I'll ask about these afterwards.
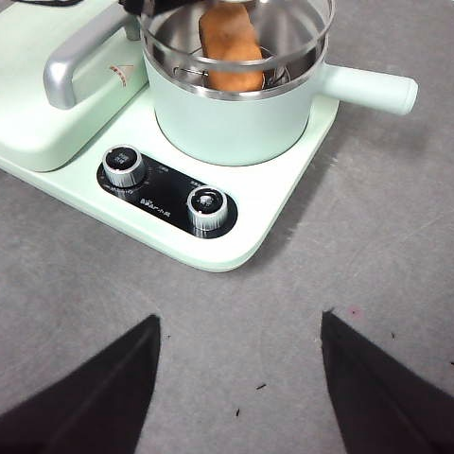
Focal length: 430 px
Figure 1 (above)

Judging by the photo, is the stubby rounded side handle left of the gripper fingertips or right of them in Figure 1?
Right
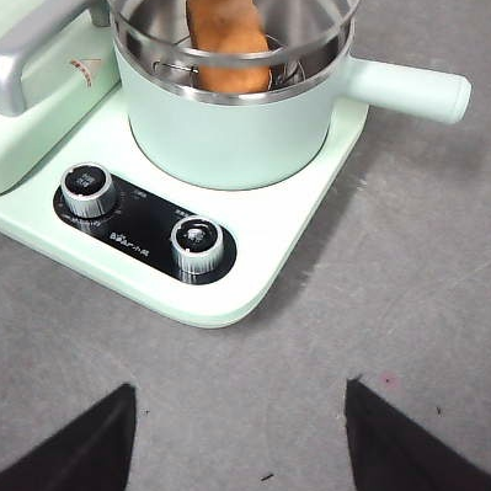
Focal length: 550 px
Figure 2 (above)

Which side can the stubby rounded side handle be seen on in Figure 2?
Right
